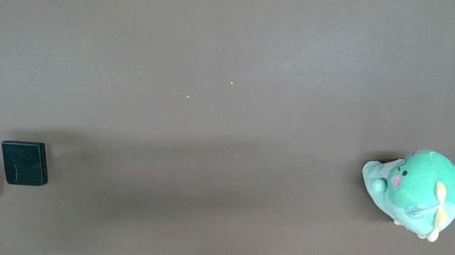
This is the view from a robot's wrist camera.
Determine the physical width of the phone. Spell it out. -> Eight centimetres
The phone is how far from the camera? Spell it out. -> Sixty-two centimetres
